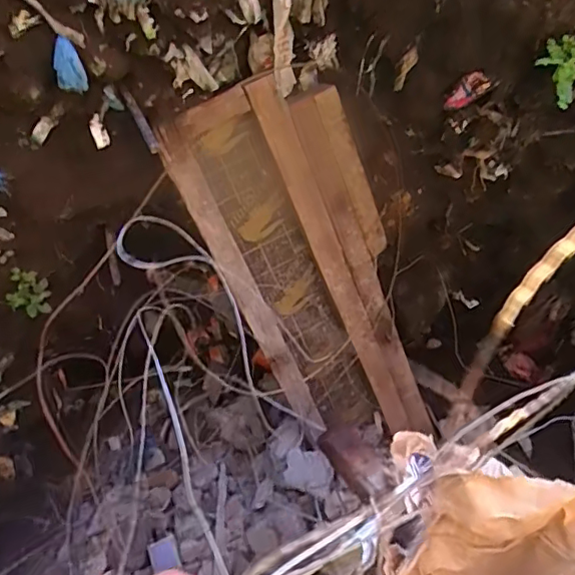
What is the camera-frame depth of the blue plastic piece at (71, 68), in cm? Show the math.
Edge pixels: (60, 35), (76, 93)
Actual size parallel to the image plane ~ 7.9 cm
Apparent size = sqrt((76 - 60)**2 + (93 - 35)**2) = 60 px
Focal length ~ 560 px
Depth = focal length * actual size / apparent size = 560 * 7.9 / 60 = 73.7 cm
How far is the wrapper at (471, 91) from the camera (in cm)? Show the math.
Edge pixels: (443, 108), (489, 78)
Actual size parallel to the image plane ~ 8.3 cm
Apparent size = sqrt((489 - 443)**2 + (108 - 78)**2) = 55 px
Depth = focal length * actual size / apparent size = 560 * 8.3 / 55 = 84.5 cm
